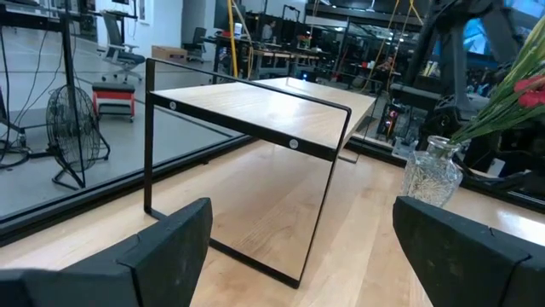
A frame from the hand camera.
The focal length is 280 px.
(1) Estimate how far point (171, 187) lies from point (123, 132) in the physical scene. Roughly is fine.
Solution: Roughly 226 cm.
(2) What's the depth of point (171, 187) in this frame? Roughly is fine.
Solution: Close to 39 cm.
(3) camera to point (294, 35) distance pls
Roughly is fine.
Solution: 387 cm or so.
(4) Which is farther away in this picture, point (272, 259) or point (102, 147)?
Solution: Point (102, 147).
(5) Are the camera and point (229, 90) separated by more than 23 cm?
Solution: yes
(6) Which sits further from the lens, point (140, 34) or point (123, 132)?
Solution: Probably point (140, 34).
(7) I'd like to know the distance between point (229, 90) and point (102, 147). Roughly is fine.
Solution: Straight line: 206 cm.
